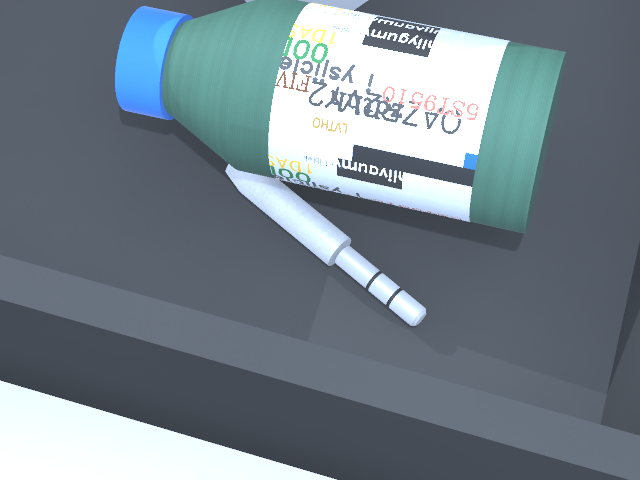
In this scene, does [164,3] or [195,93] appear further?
[164,3]

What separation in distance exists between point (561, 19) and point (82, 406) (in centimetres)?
18.7

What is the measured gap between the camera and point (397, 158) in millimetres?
331

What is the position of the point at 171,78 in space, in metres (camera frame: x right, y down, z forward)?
(-0.040, -0.044, 0.350)

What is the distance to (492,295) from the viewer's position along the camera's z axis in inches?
14.36

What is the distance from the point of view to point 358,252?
1.213 feet

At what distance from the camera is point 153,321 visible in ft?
0.933

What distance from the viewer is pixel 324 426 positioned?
0.302m

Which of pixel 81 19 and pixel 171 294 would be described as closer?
pixel 171 294

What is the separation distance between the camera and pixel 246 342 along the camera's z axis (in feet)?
0.927

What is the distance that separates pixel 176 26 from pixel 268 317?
8.4 cm

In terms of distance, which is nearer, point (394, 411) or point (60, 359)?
point (394, 411)

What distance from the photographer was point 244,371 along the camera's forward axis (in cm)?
28.1

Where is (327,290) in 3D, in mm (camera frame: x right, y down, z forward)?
(2, 14, 365)

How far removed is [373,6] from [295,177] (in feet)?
0.268

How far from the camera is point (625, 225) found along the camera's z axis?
37.4 centimetres

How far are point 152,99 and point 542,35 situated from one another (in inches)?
4.95
